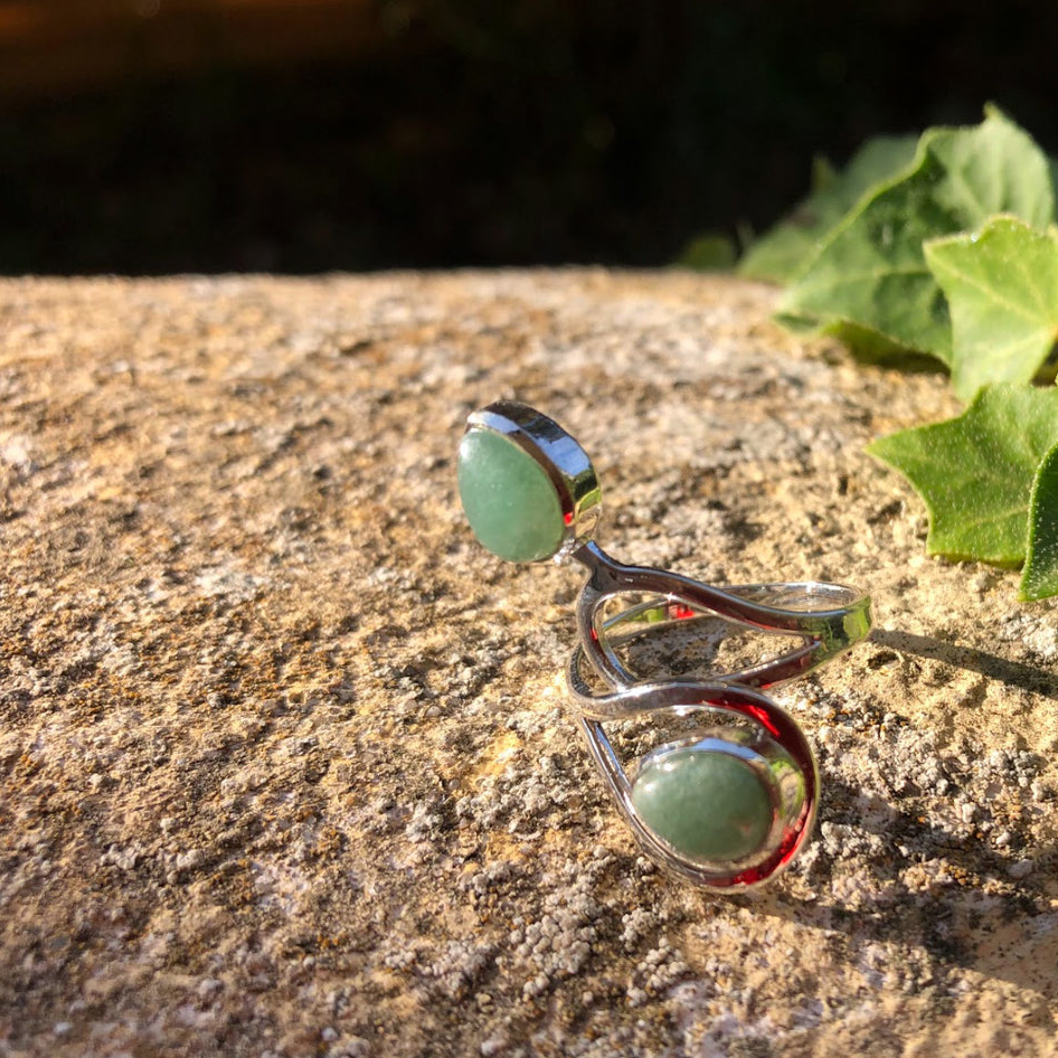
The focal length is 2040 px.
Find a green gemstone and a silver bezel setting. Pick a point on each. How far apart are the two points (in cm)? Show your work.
Green gemstone: at (705, 804), depth ≈ 12.2 cm
Silver bezel setting: at (555, 465), depth ≈ 13.2 cm
Offset in the image plane ≈ 2.3 cm
Depth offset = 13.2 - 12.2 = 1.0 cm
Distance = sqrt(offset in the image plane^2 + depth offset^2) = sqrt(2.3^2 + 1.0^2) = 2.5 cm
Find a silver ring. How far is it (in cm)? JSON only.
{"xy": [700, 771], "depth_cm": 12.4}
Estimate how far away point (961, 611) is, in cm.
14.3
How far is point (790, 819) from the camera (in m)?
0.12
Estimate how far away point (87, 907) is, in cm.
11.8
